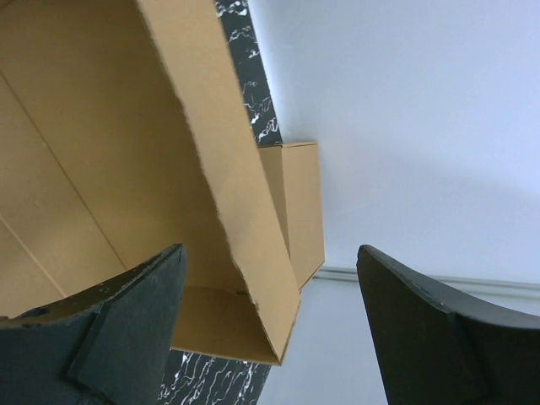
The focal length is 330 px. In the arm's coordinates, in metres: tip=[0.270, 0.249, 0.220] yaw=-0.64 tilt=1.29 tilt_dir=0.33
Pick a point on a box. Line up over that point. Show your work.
Box: at (291, 164)
Going straight down, the gripper lands at: (19, 239)
Offset right in the image ≈ 0.373 m
Offset up in the image ≈ 0.107 m
Image right, in the arm's axes = (cos(yaw), sin(yaw)) = (cos(-0.64), sin(-0.64)) = (0.802, -0.597)
Image up, in the arm's axes = (-sin(yaw), cos(yaw)) = (0.597, 0.802)
Move = offset right * image right + offset up * image up = 0.373 * (0.802, -0.597) + 0.107 * (0.597, 0.802) = (0.363, -0.137) m
Goal = tip + move = (0.270, 0.249) + (0.363, -0.137) = (0.633, 0.112) m
Distance to move = sqrt(0.363^2 + (-0.137)^2) = 0.388 m
Lined up before moving (within 0.02 m)? 0.388 >= 0.02, so no
